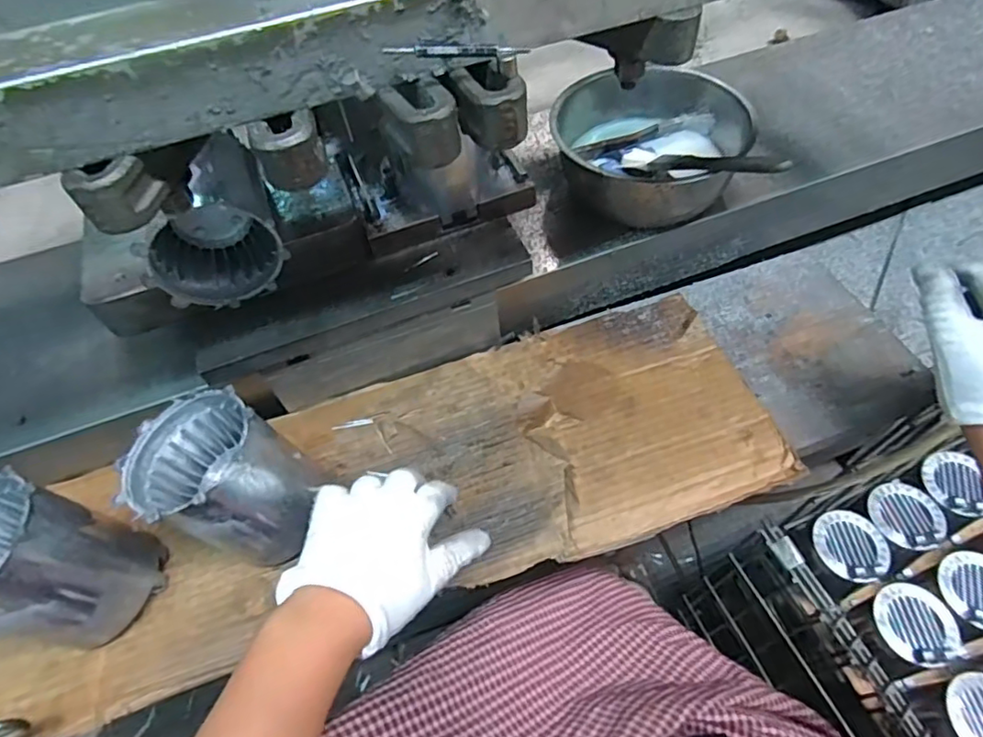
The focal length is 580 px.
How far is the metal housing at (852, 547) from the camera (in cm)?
71.5
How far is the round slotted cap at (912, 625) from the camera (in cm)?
65.4
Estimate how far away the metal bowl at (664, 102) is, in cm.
58.6
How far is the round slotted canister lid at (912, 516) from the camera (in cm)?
73.3
